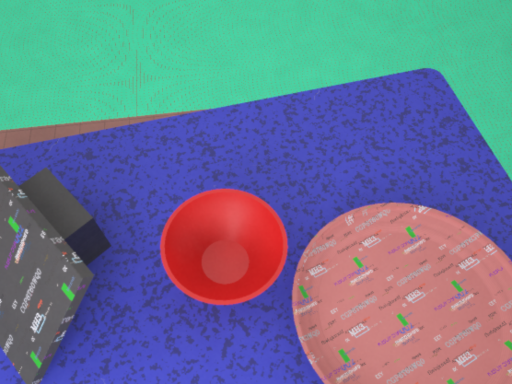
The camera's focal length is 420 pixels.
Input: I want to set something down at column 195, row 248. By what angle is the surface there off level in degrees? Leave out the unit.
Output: 51
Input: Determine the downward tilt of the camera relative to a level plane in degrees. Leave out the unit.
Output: 58
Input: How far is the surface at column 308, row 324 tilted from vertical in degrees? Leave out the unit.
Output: 62
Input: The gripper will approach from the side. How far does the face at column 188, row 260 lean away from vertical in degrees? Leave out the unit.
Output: 38
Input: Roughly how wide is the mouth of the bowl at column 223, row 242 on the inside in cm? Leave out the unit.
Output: 9.0
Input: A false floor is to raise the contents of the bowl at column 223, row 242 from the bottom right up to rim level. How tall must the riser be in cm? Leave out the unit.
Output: 3.7
